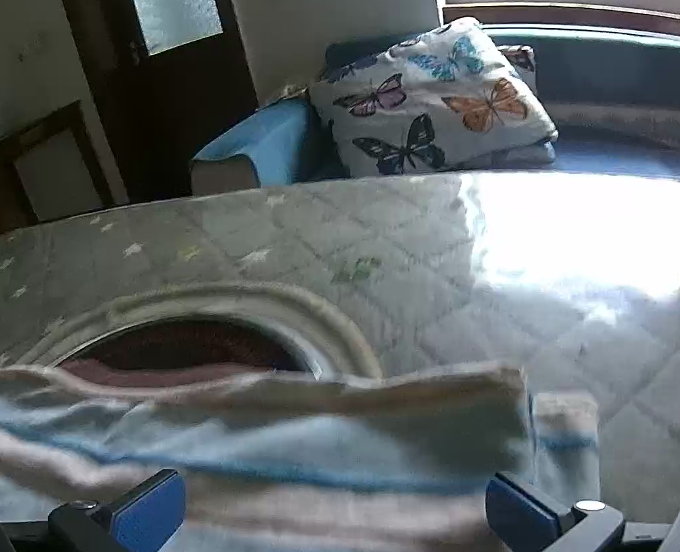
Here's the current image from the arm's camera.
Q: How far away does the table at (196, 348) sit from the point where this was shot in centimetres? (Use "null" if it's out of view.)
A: ~30.8 cm.
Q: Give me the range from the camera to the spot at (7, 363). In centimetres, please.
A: ~34.1 cm.
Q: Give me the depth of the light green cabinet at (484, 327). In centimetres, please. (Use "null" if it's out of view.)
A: null
